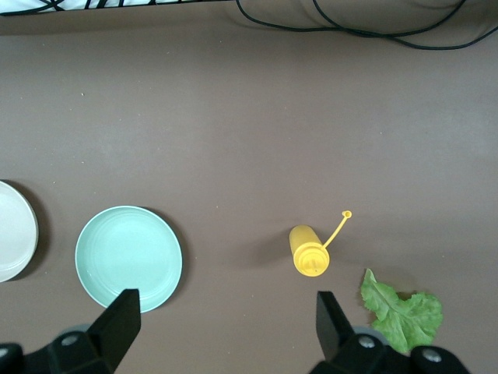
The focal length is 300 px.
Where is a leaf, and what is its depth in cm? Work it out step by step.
Position in the image: (408, 322)
Edges: (364, 302), (436, 331)
Span in pixels = √((436 − 364)² + (331 − 302)²) = 78 px
True span ≈ 13.8 cm
Depth = focal length × true span / span in pixels = 300 × 13.8 / 78 = 53.1 cm
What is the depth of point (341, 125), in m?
0.53
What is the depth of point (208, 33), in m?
0.53
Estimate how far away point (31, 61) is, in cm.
55.6
